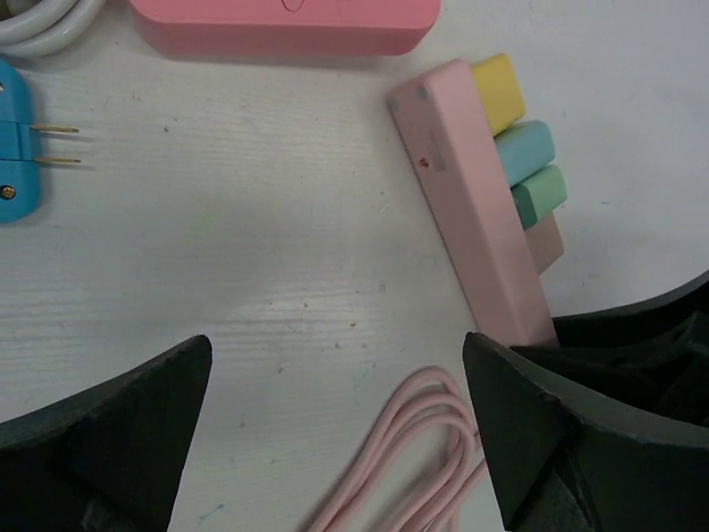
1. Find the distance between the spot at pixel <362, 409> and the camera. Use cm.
Maybe 27.2 cm.
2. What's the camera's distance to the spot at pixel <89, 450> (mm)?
81 mm.
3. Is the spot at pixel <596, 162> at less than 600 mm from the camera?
Yes
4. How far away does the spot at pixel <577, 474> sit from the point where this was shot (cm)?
It's roughly 7.4 cm from the lens.
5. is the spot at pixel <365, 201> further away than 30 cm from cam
No
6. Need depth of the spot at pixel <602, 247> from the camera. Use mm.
That's 344 mm.
